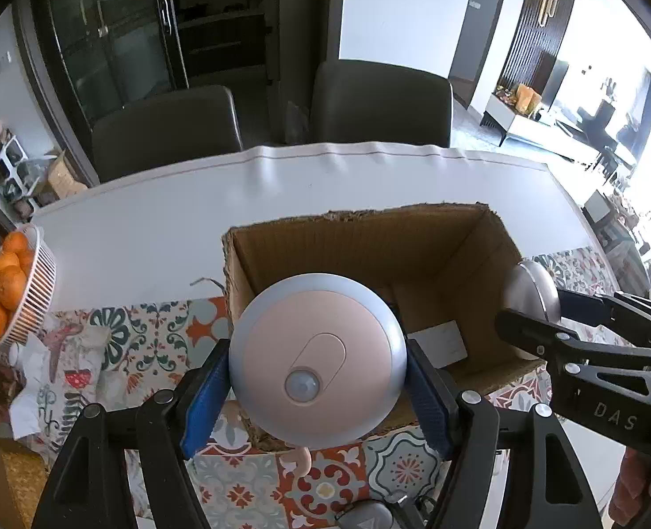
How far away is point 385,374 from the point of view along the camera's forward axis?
0.091 metres

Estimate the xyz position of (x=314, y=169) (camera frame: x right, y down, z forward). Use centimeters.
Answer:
(-1.8, -16.6, 45.6)

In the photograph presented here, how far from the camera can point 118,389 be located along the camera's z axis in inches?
9.65

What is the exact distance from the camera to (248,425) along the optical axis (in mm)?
125

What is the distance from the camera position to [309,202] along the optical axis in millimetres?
414

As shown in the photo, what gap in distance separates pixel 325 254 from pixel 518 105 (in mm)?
2674

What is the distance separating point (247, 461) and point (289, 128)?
1532 mm

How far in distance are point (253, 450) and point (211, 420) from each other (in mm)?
215

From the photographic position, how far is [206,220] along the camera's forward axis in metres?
0.386

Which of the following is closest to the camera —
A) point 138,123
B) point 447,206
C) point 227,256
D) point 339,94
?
point 227,256

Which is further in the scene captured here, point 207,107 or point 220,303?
point 207,107

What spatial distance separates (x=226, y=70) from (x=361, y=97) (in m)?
2.795

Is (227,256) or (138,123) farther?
(138,123)

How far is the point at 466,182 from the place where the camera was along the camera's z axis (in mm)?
477

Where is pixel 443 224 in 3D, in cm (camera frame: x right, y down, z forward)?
(10.6, -3.6, 22.5)

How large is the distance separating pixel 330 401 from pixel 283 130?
161.5 cm

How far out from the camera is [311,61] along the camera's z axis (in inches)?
44.76

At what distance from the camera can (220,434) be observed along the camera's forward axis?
0.239 meters

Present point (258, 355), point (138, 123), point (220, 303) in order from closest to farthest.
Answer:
point (258, 355), point (220, 303), point (138, 123)

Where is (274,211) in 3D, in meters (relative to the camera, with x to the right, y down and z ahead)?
(-0.077, -0.080, 0.401)

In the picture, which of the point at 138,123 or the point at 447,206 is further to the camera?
the point at 138,123

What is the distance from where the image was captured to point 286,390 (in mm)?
87

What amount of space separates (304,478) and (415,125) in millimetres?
769
